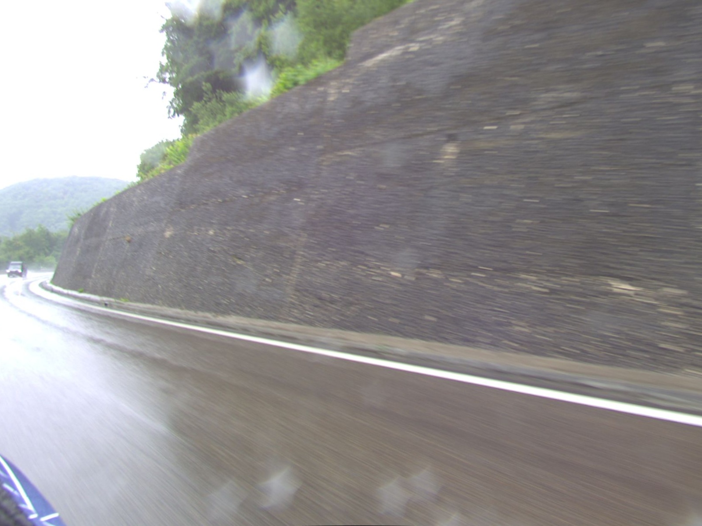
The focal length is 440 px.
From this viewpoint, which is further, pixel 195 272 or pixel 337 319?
pixel 195 272

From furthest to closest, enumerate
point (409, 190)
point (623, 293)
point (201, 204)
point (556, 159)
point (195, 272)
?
point (201, 204) → point (195, 272) → point (409, 190) → point (556, 159) → point (623, 293)

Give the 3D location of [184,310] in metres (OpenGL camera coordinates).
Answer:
(-5.68, -1.59, -15.07)

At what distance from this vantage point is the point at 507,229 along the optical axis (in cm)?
758

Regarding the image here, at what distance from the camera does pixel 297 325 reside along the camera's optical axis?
10.6 m

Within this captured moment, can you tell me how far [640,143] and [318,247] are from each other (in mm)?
6974

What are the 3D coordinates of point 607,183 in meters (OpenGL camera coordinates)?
(3.94, 1.19, -6.64)

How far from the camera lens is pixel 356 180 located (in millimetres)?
10626

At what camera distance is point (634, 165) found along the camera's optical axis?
6.45 metres

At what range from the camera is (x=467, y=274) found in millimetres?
7883

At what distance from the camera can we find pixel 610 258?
6328 mm

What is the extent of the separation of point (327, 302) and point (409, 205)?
115 inches

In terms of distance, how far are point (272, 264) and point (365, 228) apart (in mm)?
3440

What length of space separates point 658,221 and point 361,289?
18.2 feet

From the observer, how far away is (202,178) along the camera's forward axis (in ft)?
57.2

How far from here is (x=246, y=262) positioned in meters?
13.2

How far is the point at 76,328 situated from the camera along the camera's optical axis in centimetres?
1185

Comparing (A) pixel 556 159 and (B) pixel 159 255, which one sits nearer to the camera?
(A) pixel 556 159

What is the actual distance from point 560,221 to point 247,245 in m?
9.19

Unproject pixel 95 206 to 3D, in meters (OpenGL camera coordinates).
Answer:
(-20.09, 4.36, -34.98)

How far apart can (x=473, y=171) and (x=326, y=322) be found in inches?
177

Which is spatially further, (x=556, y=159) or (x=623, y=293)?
(x=556, y=159)

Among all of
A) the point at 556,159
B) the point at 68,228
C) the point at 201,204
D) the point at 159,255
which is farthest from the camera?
the point at 68,228
